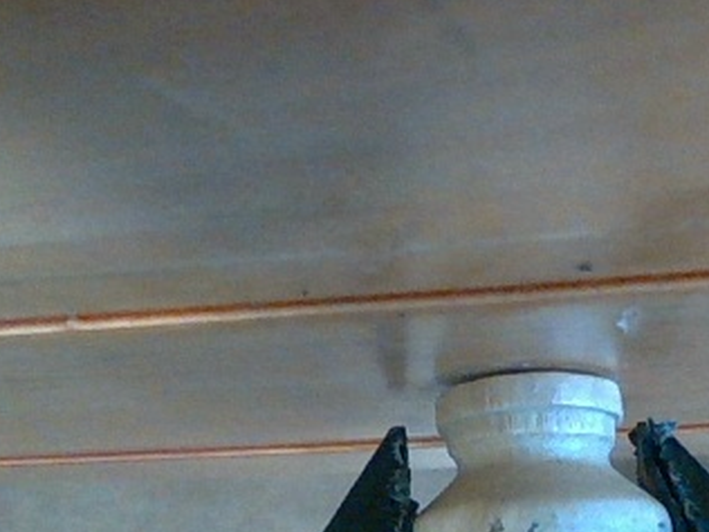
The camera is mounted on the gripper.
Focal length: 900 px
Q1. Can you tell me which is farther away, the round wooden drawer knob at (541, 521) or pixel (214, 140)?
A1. the round wooden drawer knob at (541, 521)

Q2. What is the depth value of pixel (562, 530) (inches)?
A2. approximately 2.9 in

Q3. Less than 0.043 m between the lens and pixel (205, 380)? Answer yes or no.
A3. no

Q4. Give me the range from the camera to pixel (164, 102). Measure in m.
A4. approximately 0.048 m

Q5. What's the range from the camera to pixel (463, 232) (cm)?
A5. approximately 6.0 cm

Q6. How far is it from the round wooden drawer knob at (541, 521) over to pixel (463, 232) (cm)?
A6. approximately 3.0 cm

